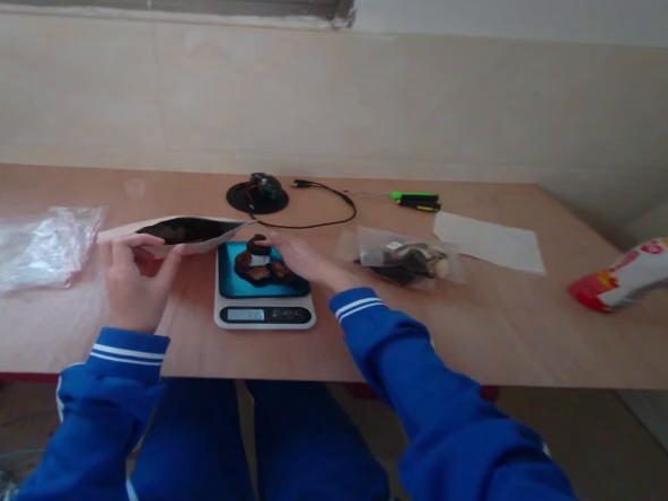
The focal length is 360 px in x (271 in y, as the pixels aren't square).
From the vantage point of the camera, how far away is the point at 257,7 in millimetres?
456

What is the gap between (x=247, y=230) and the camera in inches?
23.42

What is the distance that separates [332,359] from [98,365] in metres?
0.278

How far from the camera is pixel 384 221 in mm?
715

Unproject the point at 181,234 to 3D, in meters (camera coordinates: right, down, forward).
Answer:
(-0.223, -0.027, 0.502)

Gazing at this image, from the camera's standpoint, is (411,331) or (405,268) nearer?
(411,331)

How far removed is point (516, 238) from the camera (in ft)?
2.509

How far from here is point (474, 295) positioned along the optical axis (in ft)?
2.082

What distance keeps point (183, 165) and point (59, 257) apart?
0.350m

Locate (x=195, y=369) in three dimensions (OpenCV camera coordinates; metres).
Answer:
(-0.164, 0.186, 0.434)

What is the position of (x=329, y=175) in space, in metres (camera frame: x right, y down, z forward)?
(-0.010, -0.212, 0.771)

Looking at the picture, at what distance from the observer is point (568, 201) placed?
3.113 feet

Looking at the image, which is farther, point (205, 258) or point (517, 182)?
point (517, 182)

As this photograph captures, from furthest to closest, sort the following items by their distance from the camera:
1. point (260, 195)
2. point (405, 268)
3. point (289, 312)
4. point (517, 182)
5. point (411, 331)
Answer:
point (517, 182)
point (260, 195)
point (405, 268)
point (289, 312)
point (411, 331)

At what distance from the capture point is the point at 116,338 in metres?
0.316

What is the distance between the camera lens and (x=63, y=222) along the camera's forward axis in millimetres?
504

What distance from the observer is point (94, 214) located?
21.73 inches

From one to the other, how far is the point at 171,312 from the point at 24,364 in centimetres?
18.0

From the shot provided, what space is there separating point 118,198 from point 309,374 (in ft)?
1.641

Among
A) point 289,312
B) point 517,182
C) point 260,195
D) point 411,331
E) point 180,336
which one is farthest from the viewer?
point 517,182

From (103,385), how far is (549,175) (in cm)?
94.1

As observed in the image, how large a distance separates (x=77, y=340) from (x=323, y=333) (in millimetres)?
313

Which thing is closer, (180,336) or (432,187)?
(180,336)
